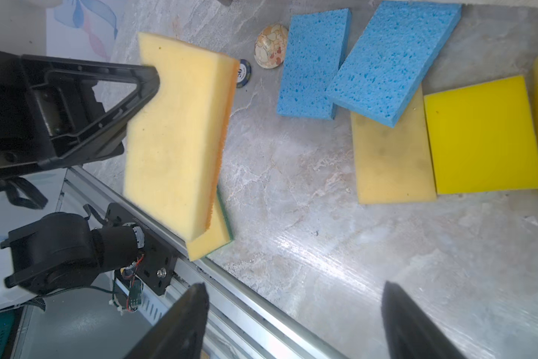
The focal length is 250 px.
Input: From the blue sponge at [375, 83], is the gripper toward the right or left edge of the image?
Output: Left
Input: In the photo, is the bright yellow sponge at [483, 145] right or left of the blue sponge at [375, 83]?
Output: Right
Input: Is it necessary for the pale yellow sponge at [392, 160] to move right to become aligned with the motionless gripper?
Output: No
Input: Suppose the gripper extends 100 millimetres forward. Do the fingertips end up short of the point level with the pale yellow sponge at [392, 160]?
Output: Yes
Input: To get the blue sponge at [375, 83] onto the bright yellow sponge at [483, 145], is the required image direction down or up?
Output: Down
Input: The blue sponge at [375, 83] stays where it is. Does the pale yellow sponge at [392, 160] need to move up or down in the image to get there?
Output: Up
